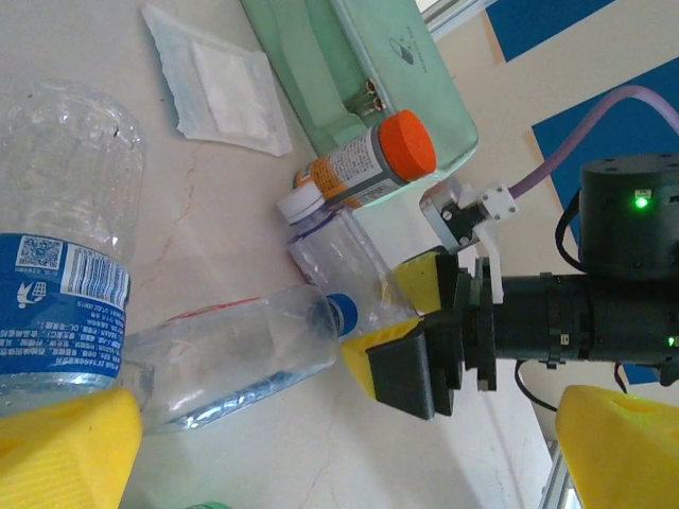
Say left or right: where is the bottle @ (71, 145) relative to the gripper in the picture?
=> left
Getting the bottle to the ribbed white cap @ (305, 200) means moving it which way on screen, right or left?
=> right
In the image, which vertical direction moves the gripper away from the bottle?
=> down
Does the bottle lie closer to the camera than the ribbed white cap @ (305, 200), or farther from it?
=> closer
